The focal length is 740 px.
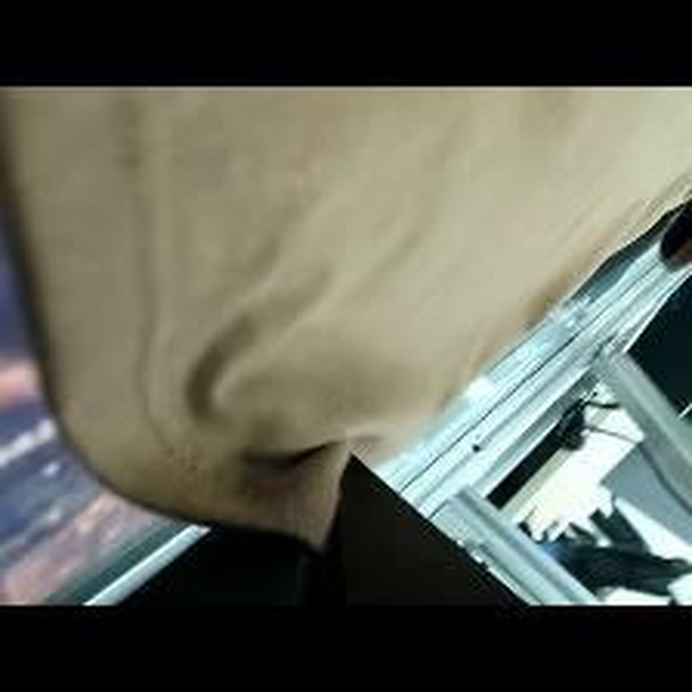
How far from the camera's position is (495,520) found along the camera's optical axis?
43.6 centimetres

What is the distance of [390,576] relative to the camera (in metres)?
0.120

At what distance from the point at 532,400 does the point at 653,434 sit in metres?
0.087

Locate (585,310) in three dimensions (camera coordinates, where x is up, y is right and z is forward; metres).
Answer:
(0.028, 0.154, 0.435)

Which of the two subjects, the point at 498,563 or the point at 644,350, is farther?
the point at 644,350

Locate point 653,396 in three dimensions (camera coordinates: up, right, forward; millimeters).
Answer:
(-27, 226, 507)

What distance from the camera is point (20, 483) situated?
0.416ft

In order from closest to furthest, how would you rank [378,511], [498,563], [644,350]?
[378,511], [498,563], [644,350]

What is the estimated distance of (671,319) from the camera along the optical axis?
61.4 centimetres

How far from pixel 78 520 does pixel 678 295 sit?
1.887 ft

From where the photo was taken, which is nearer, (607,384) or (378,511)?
(378,511)

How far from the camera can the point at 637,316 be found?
21.96 inches

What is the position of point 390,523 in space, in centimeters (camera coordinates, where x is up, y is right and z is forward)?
(-3.0, 1.2, 13.3)

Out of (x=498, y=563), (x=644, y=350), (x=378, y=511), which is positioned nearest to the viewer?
(x=378, y=511)

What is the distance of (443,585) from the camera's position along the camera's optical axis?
0.378ft

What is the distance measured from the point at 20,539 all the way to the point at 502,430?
37.5 centimetres

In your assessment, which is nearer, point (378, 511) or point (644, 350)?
point (378, 511)

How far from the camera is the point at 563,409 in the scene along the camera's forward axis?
25.13 inches

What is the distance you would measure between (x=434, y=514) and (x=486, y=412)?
0.067 meters

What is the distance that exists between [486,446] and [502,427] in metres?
0.018

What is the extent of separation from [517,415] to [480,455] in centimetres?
3.9

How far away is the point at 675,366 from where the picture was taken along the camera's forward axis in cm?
62.9

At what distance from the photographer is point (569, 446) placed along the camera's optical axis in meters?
0.711
